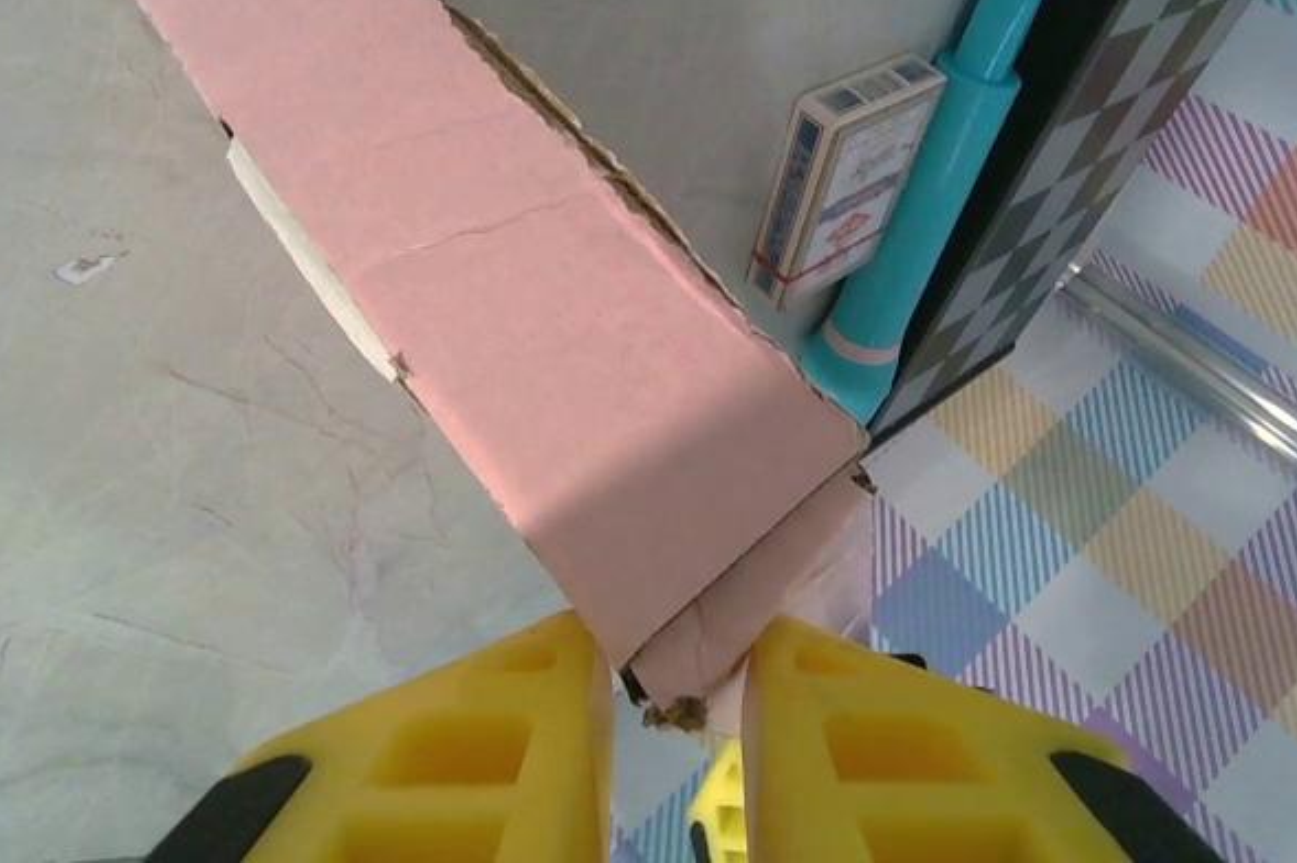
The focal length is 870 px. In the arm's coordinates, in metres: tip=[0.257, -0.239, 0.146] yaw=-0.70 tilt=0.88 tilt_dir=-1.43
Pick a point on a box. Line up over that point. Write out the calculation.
Box: pixel (529, 293)
Spot straight below the gripper: (164, 80)
Offset right in the picture ≈ 0.011 m
Offset up in the picture ≈ 0.023 m, ignoring height (the point only appears below the landing spot because of the viewpoint)
Picture right, in the arm's axes = (cos(yaw), sin(yaw)) = (cos(-0.70), sin(-0.70)) = (0.765, -0.644)
Picture up, in the arm's axes = (-sin(yaw), cos(yaw)) = (0.644, 0.765)
Move = offset right · picture right + offset up · picture up = 0.011 · (0.765, -0.644) + 0.023 · (0.644, 0.765) = (0.023, 0.011) m
New position = tip + move = (0.257, -0.239) + (0.023, 0.011) = (0.280, -0.228) m
Length of the move = √(0.023² + 0.011²) = 0.025 m
Lined up to begin with (within 0.02 m)? 0.025 ≥ 0.02, so no
